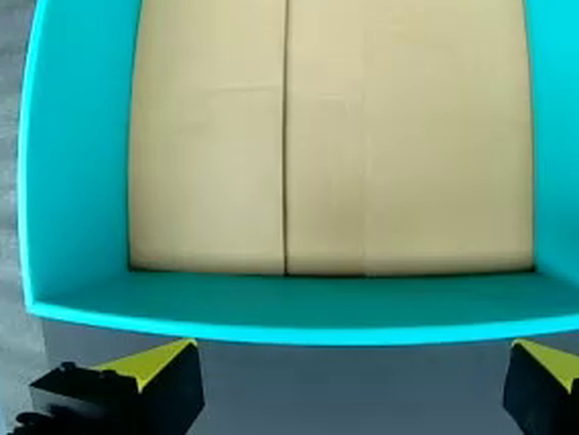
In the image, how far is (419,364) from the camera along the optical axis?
34.4 cm

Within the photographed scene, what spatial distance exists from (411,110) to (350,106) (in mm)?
50

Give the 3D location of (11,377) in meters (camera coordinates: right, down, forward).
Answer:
(-0.351, 0.200, 0.425)

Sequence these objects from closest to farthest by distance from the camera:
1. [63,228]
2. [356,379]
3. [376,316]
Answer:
[376,316] → [63,228] → [356,379]

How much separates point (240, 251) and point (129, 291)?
3.98 inches

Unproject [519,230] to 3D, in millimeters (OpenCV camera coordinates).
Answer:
(189, 13, 321)

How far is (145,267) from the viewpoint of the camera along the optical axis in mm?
370

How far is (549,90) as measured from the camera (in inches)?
10.95

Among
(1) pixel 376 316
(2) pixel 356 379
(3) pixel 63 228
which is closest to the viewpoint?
(1) pixel 376 316

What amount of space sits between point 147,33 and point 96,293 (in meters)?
0.23

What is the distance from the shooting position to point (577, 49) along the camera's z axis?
0.742ft

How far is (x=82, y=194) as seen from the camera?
30.0 centimetres

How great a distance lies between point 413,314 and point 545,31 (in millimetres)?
244

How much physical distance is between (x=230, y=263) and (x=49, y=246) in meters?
0.15

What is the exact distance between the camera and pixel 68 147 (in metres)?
0.28

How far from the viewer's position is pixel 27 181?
238mm

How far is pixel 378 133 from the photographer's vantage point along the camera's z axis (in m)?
0.33

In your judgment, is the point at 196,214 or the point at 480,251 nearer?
the point at 480,251

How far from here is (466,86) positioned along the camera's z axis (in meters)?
0.32

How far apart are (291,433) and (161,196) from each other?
0.801 feet

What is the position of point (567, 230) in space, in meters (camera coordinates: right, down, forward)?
(0.196, 0.013, 0.260)

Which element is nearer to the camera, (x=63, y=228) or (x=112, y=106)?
(x=63, y=228)
